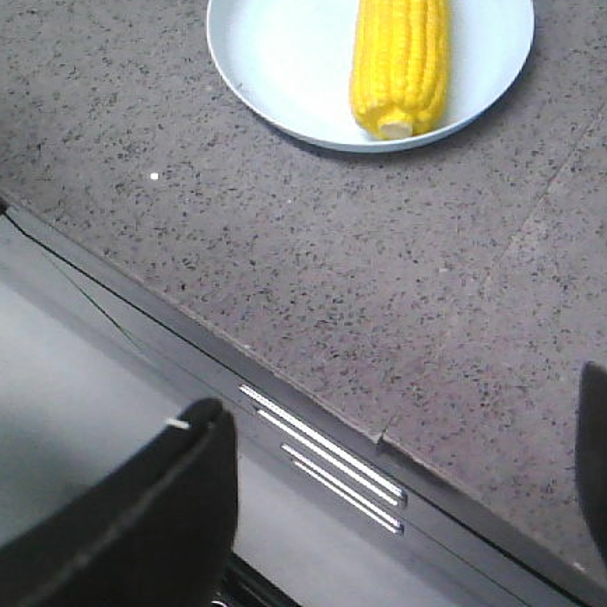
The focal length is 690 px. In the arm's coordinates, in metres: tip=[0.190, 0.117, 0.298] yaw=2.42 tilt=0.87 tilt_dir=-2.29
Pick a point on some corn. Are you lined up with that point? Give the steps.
Corn: pixel (399, 69)
Spot straight below the gripper: (415, 564)
Offset right in the picture ≈ -0.003 m
Offset up in the picture ≈ 0.218 m
Picture right, in the arm's axes = (cos(yaw), sin(yaw)) = (cos(2.42), sin(2.42)) = (-0.751, 0.661)
Picture up, in the arm's axes = (-sin(yaw), cos(yaw)) = (-0.661, -0.751)
Move = offset right × picture right + offset up × picture up = -0.003 × (-0.751, 0.661) + 0.218 × (-0.661, -0.751) = (-0.142, -0.166) m
Goal = tip + move = (0.190, 0.117) + (-0.142, -0.166) = (0.048, -0.049) m
Length of the move = √((-0.142)² + (-0.166)²) = 0.218 m
Lined up (within 0.02 m)? 0.218 ≥ 0.02, so no
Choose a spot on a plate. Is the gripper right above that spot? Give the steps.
Plate: pixel (281, 16)
Spot straight below the gripper: (415, 564)
Offset right in the picture ≈ -0.073 m
Offset up in the picture ≈ 0.299 m
Picture right, in the arm's axes = (cos(yaw), sin(yaw)) = (cos(2.42), sin(2.42)) = (-0.751, 0.661)
Picture up, in the arm's axes = (-sin(yaw), cos(yaw)) = (-0.661, -0.751)
Move = offset right × picture right + offset up × picture up = -0.073 × (-0.751, 0.661) + 0.299 × (-0.661, -0.751) = (-0.143, -0.273) m
Goal = tip + move = (0.190, 0.117) + (-0.143, -0.273) = (0.047, -0.156) m
Length of the move = √((-0.143)² + (-0.273)²) = 0.308 m
Lined up (within 0.02 m)? 0.308 ≥ 0.02, so no
